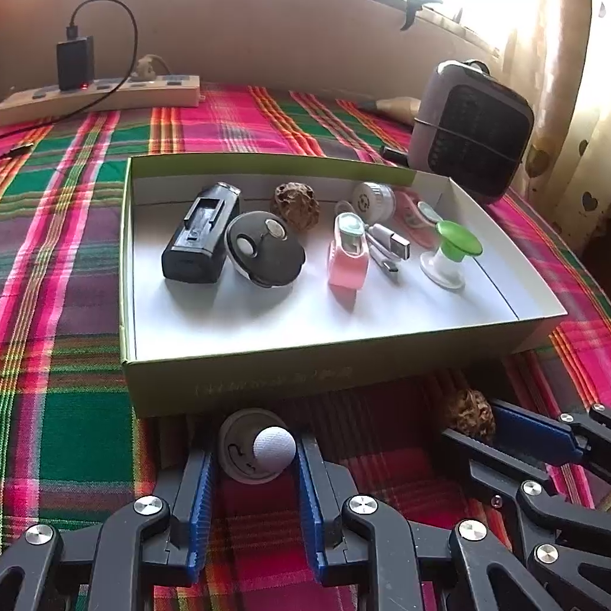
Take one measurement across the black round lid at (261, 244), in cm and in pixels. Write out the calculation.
Real size ≈ 4.2 cm
Opposite edges: (238, 216), (291, 282)
Size in the image = √((291 - 238)² + (282 - 216)²) = 85 px
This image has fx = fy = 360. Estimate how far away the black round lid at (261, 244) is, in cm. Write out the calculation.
Distance = focal length × real size / size in the image = 360 × 4.2 / 85 = 17.8 cm
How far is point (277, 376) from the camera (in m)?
0.123
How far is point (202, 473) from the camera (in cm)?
9.3
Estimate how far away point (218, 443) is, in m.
0.116
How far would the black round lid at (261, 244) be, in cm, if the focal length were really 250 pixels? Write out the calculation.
Distance = focal length × real size / size in the image = 250 × 4.2 / 85 = 12.4 cm
